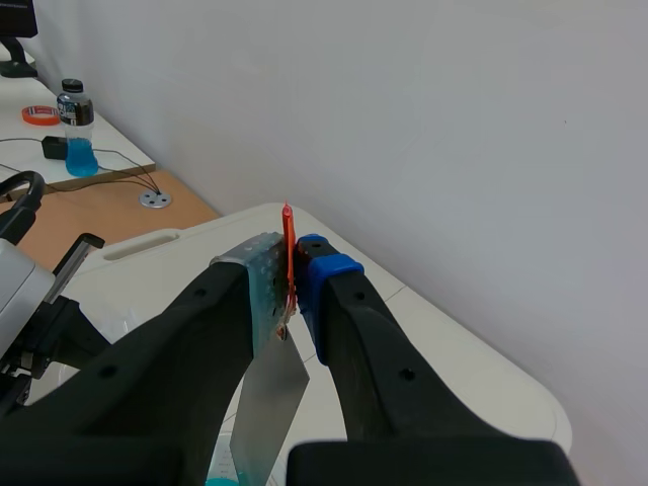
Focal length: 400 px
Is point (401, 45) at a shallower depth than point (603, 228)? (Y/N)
N
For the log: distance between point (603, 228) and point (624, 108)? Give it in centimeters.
14.3 centimetres
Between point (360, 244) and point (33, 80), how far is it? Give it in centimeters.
128.9 centimetres
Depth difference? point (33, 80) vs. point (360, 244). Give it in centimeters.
54.2 centimetres
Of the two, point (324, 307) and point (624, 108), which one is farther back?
point (624, 108)
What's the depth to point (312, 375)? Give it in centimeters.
45.9 centimetres
